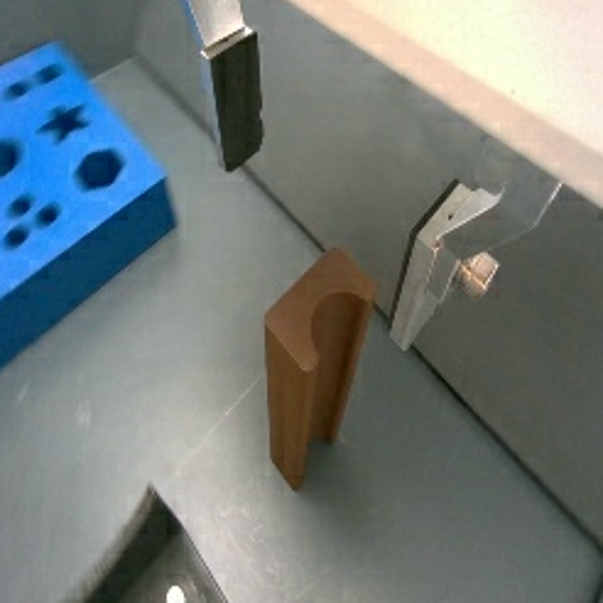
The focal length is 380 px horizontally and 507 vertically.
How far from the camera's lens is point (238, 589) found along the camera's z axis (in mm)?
254

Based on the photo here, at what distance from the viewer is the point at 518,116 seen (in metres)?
0.068

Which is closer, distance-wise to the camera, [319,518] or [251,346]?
[319,518]

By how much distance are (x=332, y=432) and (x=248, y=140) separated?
191 millimetres

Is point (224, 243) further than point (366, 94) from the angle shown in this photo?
Yes

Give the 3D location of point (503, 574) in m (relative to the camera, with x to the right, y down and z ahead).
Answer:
(0.140, 0.142, 0.265)

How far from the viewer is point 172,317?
0.340 meters

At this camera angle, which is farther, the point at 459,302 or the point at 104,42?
the point at 104,42

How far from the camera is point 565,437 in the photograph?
0.905ft

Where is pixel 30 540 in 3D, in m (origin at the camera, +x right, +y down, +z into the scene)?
(-0.187, 0.124, 0.260)

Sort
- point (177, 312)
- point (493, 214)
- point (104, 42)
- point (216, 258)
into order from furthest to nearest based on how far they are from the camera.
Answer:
point (104, 42) → point (216, 258) → point (177, 312) → point (493, 214)

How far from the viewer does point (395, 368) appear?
0.329 metres

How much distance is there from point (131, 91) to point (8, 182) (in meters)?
0.192

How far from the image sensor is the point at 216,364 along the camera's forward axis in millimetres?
323

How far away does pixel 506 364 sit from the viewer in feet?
0.962

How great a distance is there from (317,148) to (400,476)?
234 millimetres

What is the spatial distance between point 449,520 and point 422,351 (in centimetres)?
10.0

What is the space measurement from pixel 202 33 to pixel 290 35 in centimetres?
30.1

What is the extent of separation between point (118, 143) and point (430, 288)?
34.5 centimetres

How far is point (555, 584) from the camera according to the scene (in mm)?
264

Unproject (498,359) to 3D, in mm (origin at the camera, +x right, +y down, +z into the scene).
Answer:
(153, 33, 296)

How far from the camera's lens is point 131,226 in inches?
13.48

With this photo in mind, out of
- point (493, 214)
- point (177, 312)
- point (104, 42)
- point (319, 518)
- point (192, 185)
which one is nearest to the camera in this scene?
point (493, 214)
